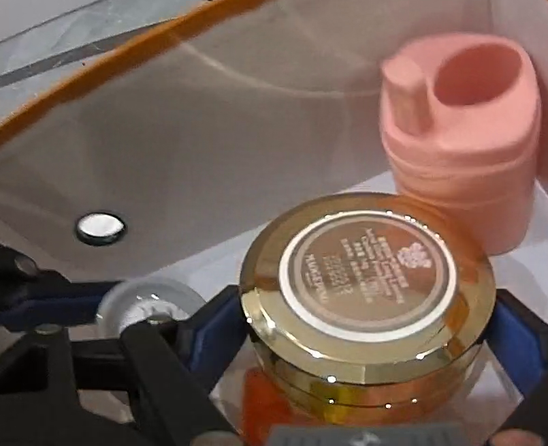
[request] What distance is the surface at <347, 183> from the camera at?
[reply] I'd estimate 0.219 m.
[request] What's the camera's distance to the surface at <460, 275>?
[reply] It's roughly 0.119 m from the lens.
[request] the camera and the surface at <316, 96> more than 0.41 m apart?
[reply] No.
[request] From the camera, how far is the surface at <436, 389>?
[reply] Looks like 0.111 m.
